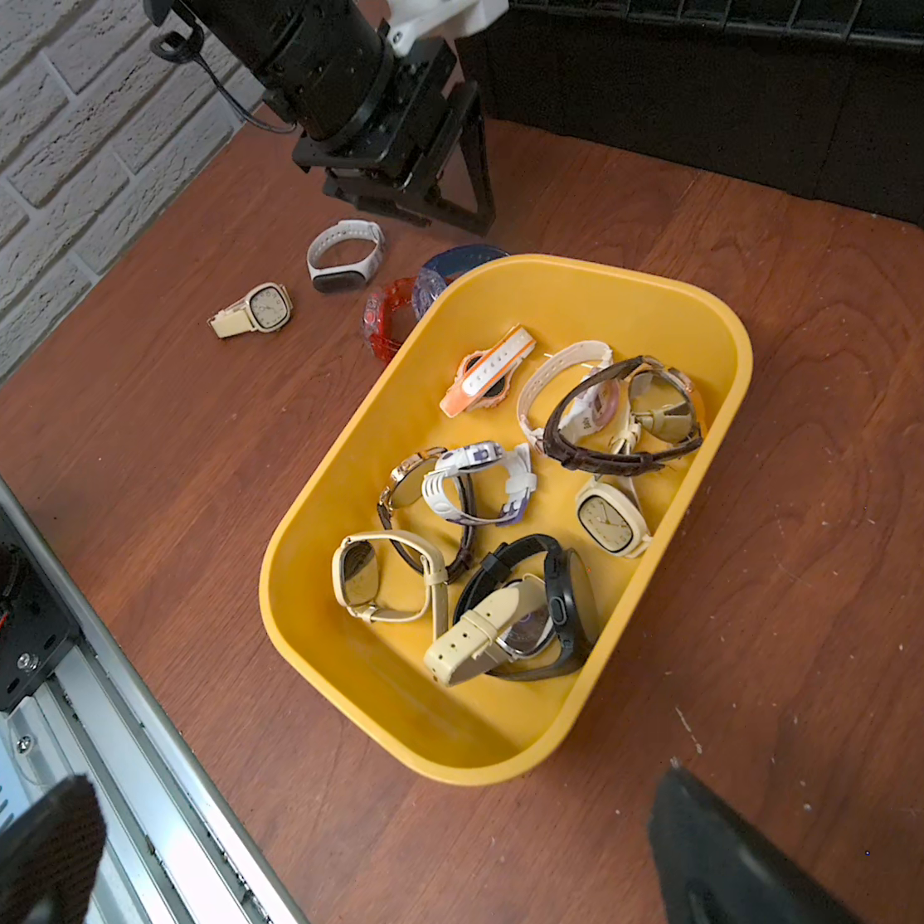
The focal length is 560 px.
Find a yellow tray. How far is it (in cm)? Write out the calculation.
Pixel: (469, 734)
Edges: (365, 731), (628, 271)
Size in pixels = sqrt((628 - 365)**2 + (731 - 271)**2) = 530 px
True size ~ 24.2 cm
Depth = focal length * true size / size in pixels = 560 * 24.2 / 530 = 25.6 cm
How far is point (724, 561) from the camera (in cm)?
27.0
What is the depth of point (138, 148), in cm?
66.8
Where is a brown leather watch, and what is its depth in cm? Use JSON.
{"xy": [668, 423], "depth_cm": 28.3}
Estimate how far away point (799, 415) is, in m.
0.29
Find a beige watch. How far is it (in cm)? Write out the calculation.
Pixel: (265, 308)
Edges: (216, 333), (289, 296)
Size in pixels = sqrt((289 - 216)**2 + (333 - 296)**2) = 82 px
True size ~ 6.9 cm
Depth = focal length * true size / size in pixels = 560 * 6.9 / 82 = 47.1 cm
